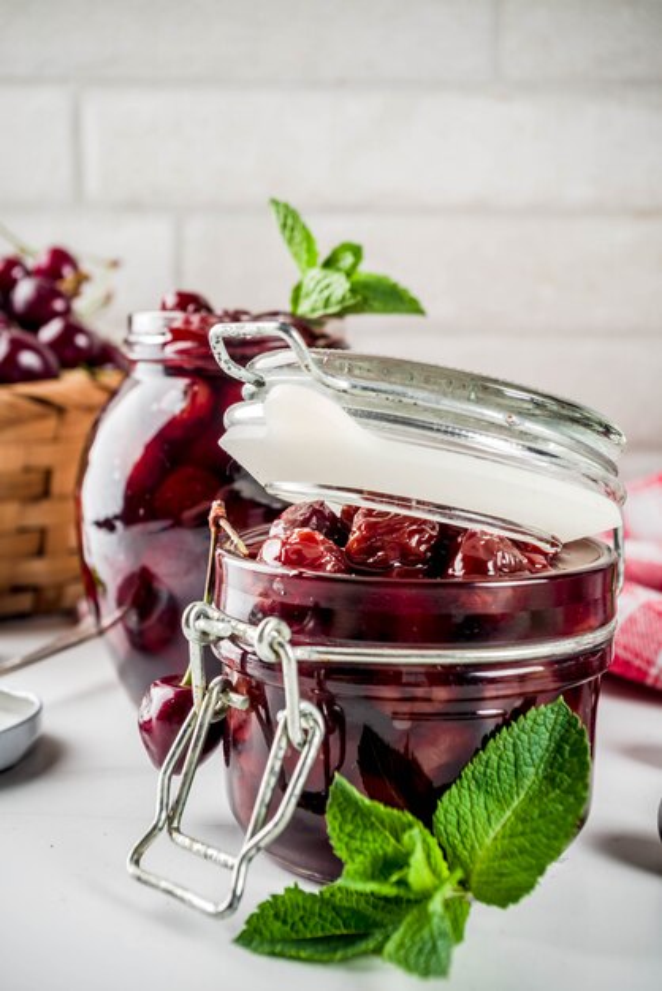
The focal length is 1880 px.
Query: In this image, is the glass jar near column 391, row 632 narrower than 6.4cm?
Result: nope
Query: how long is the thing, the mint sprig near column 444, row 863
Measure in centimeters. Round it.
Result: 9cm
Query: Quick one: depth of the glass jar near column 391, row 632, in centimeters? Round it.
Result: 43cm
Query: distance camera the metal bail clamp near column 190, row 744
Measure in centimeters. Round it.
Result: 47cm
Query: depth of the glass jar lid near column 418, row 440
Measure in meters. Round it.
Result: 0.44m
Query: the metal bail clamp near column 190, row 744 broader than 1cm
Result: yep
